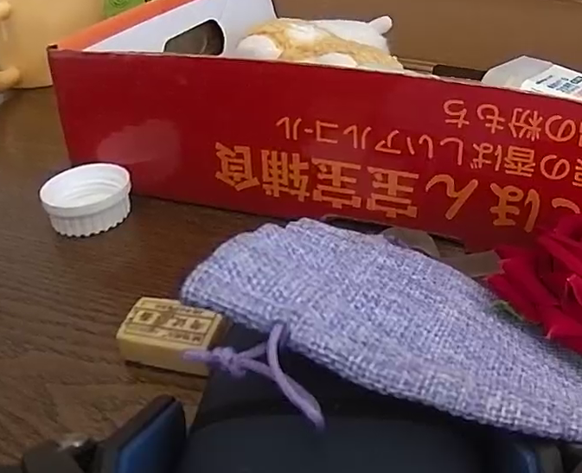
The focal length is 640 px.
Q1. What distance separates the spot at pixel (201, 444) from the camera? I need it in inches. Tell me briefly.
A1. I'd say 4.6 inches.

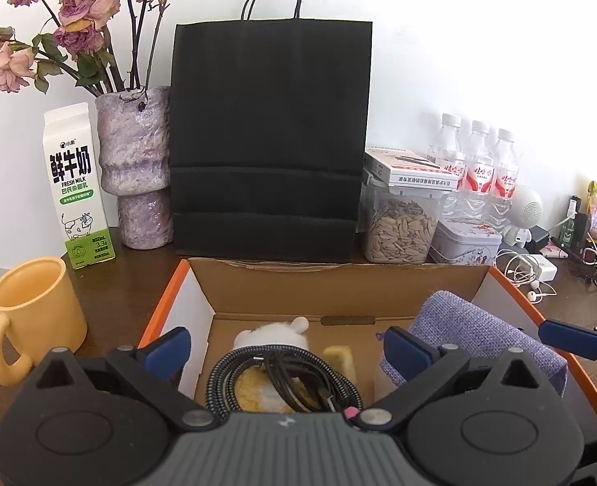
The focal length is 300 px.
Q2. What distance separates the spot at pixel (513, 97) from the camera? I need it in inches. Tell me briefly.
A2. I'd say 16.2 inches.

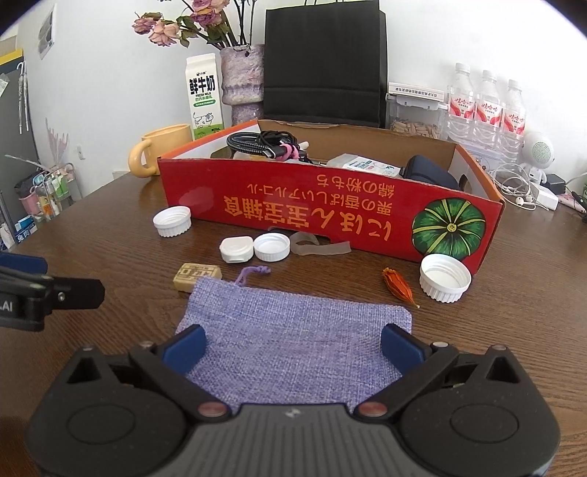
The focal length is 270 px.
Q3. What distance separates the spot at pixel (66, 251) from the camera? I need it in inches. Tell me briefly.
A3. I'd say 9.8 inches.

